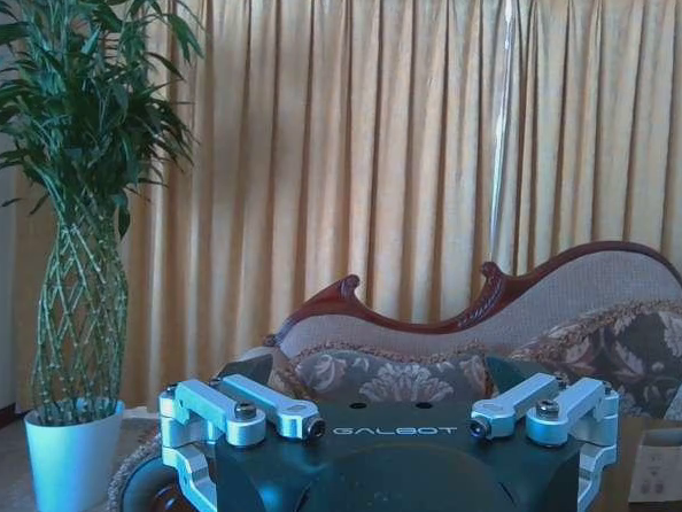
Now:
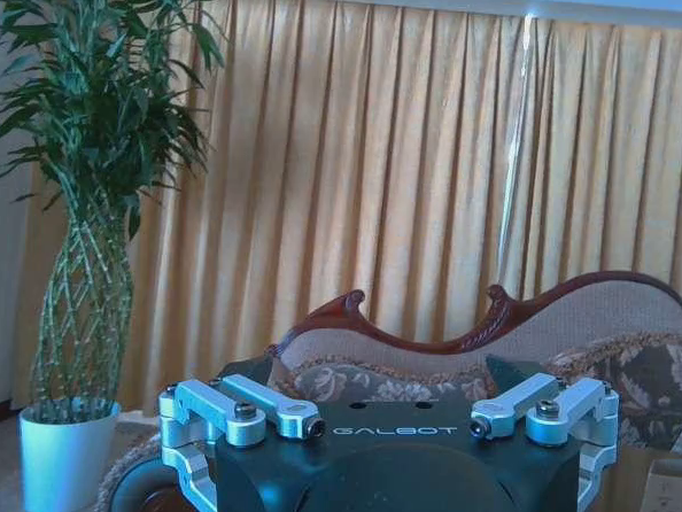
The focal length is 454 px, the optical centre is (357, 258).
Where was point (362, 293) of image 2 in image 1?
[357, 277]
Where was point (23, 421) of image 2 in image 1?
[29, 425]
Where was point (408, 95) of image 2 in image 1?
[391, 75]
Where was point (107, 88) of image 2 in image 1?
[85, 86]
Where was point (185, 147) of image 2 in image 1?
[169, 141]
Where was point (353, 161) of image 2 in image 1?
[340, 145]
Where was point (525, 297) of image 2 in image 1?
[518, 272]
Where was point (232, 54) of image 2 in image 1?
[210, 43]
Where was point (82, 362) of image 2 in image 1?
[82, 363]
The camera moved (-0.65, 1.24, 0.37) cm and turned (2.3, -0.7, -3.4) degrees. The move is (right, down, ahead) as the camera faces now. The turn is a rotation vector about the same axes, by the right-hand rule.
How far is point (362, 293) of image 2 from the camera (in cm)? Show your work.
Same point in image 1: (357, 277)
Lens distortion: small
Without the rotation = (357, 277) rotated by (-2.3, 0.7, 3.4) degrees = (361, 295)
Parallax in y = 295 - 293 = 2 px, too small to triangulate
Depth by eye ≈ 182.1 cm
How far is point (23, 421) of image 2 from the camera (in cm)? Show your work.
Same point in image 1: (29, 425)
Lens distortion: small
Without the rotation = (29, 425) rotated by (-2.3, 0.7, 3.4) degrees = (23, 425)
Parallax in y = 425 - 421 = 4 px, too small to triangulate
Depth by eye ≈ 158.4 cm
